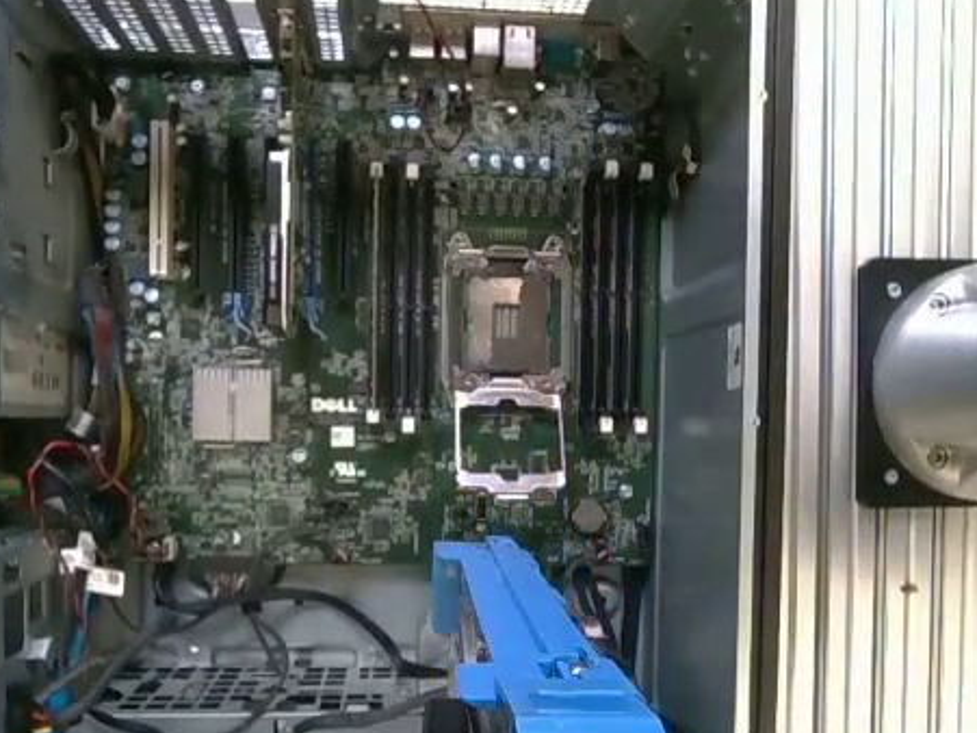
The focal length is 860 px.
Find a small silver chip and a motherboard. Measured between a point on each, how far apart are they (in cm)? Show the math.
Small silver chip: pixel (235, 395), depth ≈ 48.9 cm
Motherboard: pixel (388, 274), depth ≈ 49.6 cm
Offset across the image ≈ 11.2 cm
Depth offset = 49.6 − 48.9 = 0.7 cm
Distance = √(offset across the image² + depth offset²) = √(11.2² + 0.7²) = 11.2 cm
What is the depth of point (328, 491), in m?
0.502
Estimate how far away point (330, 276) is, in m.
0.495
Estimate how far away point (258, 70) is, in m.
0.491
